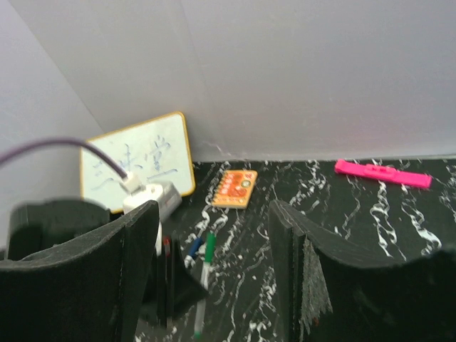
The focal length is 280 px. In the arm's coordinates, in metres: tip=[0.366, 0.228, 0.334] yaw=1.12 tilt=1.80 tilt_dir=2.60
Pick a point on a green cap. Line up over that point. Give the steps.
Green cap: pixel (209, 235)
Spot straight below the gripper: below the image
Offset right in the image ≈ -0.124 m
Offset up in the image ≈ 0.251 m
Image right, in the arm's axes = (cos(yaw), sin(yaw)) = (cos(1.12), sin(1.12)) = (0.436, 0.900)
Image up, in the arm's axes = (-sin(yaw), cos(yaw)) = (-0.900, 0.436)
Move = offset right × image right + offset up × image up = -0.124 × (0.436, 0.900) + 0.251 × (-0.900, 0.436) = (-0.280, -0.002) m
Target = tip + move = (0.366, 0.228) + (-0.280, -0.002) = (0.086, 0.226) m
Distance to move = √((-0.280)² + (-0.002)²) = 0.280 m
Lined up before moving (within 0.02 m)? 0.280 ≥ 0.02, so no
